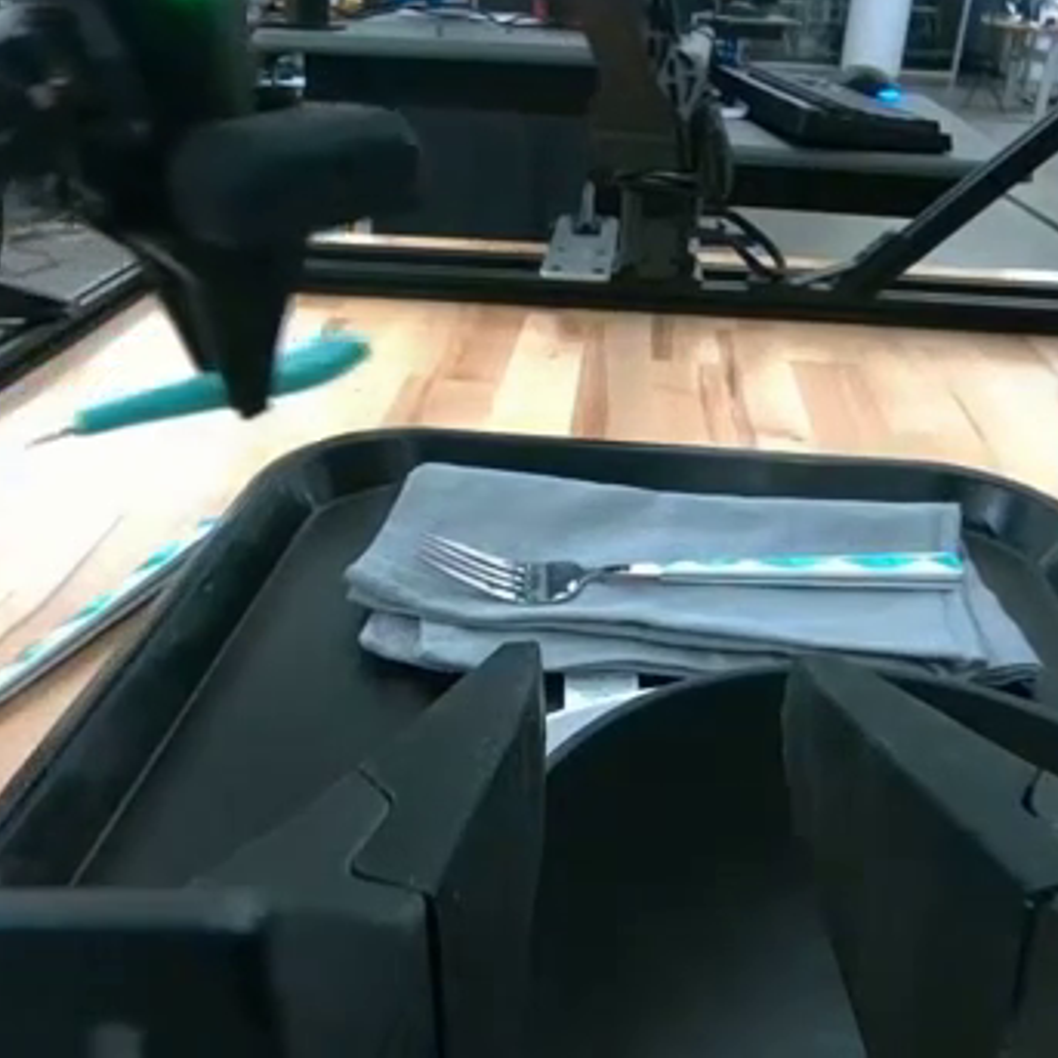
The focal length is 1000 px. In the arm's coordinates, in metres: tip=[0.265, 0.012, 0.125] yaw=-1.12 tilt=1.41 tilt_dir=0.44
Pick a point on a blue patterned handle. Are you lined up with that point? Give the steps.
Blue patterned handle: at (13, 664)
Where the gripper would land if it went straight down: below the image
Gap right in the image ~ -0.202 m
Gap up in the image ~ 0.190 m
Image right, in the arm's axes = (cos(yaw), sin(yaw)) = (cos(-1.12), sin(-1.12)) = (0.436, -0.900)
Image up, in the arm's axes = (-sin(yaw), cos(yaw)) = (0.900, 0.436)
Move = gap right * image right + gap up * image up = -0.202 * (0.436, -0.900) + 0.190 * (0.900, 0.436) = (0.083, 0.265) m
New position = tip + move = (0.265, 0.012) + (0.083, 0.265) = (0.348, 0.277) m
Distance to move = sqrt(0.083**2 + 0.265**2) = 0.278 m
Lined up (within 0.02 m)? 0.278 >= 0.02, so no
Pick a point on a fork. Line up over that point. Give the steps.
Fork: at (630, 575)
Where the gripper would land if it went straight down: below the image
Gap right in the image ~ 0.016 m
Gap up in the image ~ 0.239 m
Image right, in the arm's axes = (cos(yaw), sin(yaw)) = (cos(-1.12), sin(-1.12)) = (0.436, -0.900)
Image up, in the arm's axes = (-sin(yaw), cos(yaw)) = (0.900, 0.436)
Move = gap right * image right + gap up * image up = 0.016 * (0.436, -0.900) + 0.239 * (0.900, 0.436) = (0.222, 0.090) m
New position = tip + move = (0.265, 0.012) + (0.222, 0.090) = (0.487, 0.102) m
Distance to move = sqrt(0.222**2 + 0.090**2) = 0.240 m
Lined up before the move (within 0.02 m)? 0.240 >= 0.02, so no
